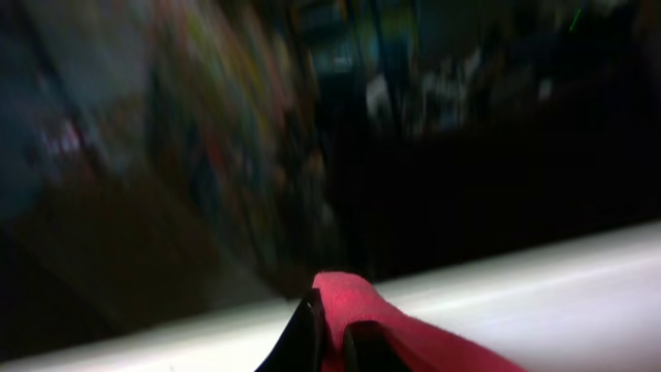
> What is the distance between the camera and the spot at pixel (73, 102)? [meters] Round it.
Approximately 0.35 meters
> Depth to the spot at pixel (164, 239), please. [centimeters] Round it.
Approximately 40 centimeters
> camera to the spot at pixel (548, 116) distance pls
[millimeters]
Approximately 369 millimeters
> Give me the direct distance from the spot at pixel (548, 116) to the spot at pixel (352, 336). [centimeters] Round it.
Approximately 40 centimeters
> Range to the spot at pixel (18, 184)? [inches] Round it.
Approximately 15 inches
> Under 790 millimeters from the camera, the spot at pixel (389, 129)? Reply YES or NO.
YES
